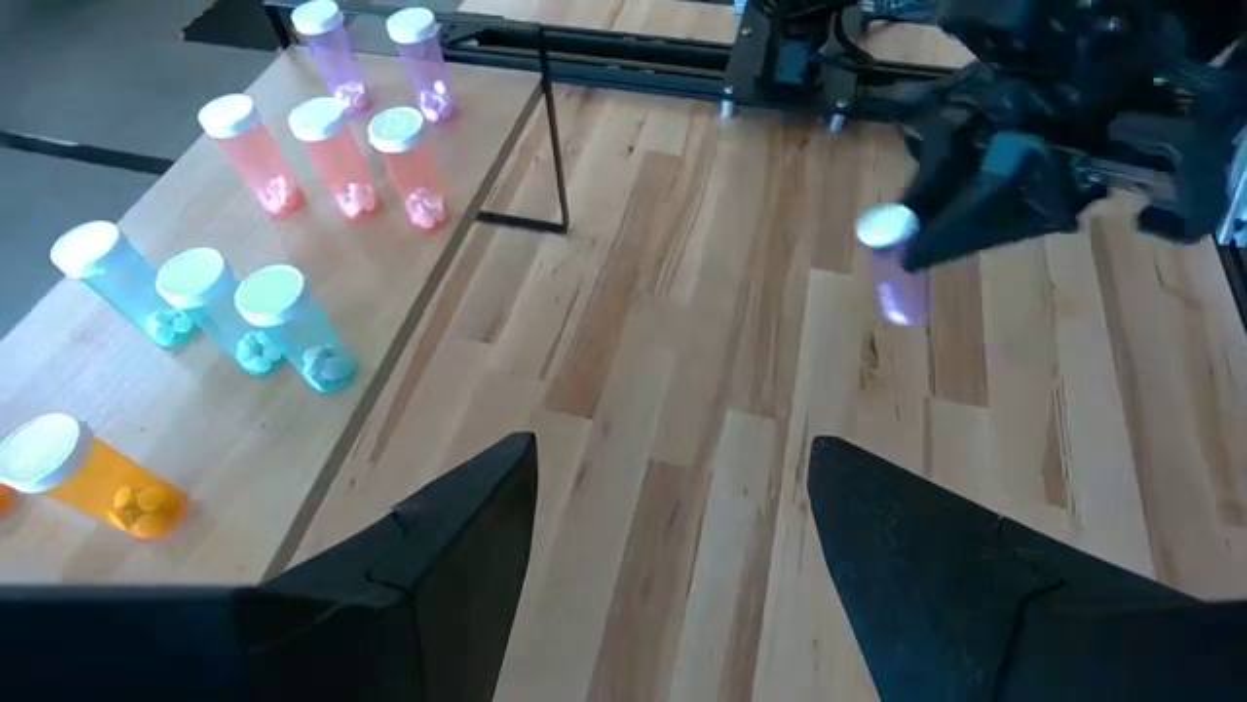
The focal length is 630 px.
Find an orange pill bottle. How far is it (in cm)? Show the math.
Position in the image: (59, 465)
Opposite edges: (80, 511), (105, 443)
Apparent size = sqrt((105 - 80)^2 + (511 - 443)^2) = 72 px
Actual size: about 2.5 cm
Depth = focal length * actual size / apparent size = 630 * 2.5 / 72 = 21.9 cm
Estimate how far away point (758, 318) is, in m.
0.486
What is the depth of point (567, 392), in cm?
45.6
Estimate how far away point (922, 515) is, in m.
0.076
